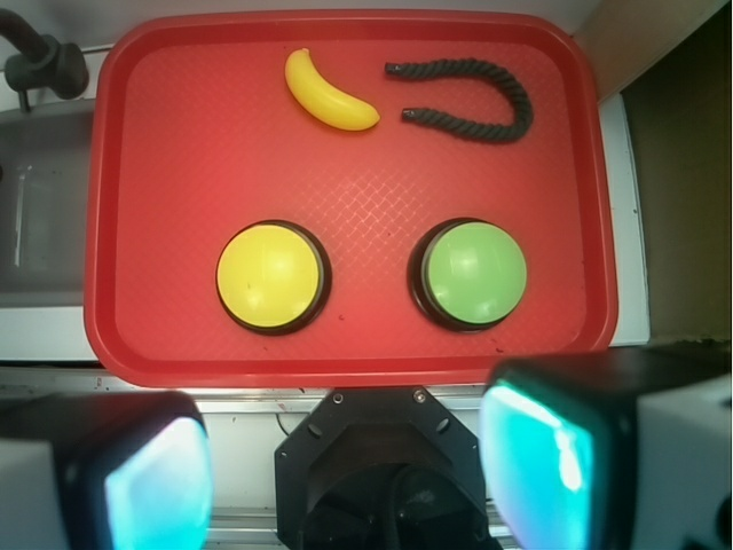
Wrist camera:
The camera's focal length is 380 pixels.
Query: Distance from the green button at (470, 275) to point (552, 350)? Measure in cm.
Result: about 10.2 centimeters
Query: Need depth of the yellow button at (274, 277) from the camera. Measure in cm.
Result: about 26.9 centimeters
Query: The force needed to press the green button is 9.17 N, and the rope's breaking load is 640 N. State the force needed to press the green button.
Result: The green button needs a force of 9.17 N to press.
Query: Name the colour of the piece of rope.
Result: Dark grey or black
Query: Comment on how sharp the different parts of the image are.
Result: The tray and the things on it are fairly sharp, while the gripper parts at the bottom corners are blurry.
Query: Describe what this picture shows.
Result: A red tray holds a yellow toy banana, a curved piece of dark rope, a yellow button and a green button, with parts of a gripper at the bottom edge.
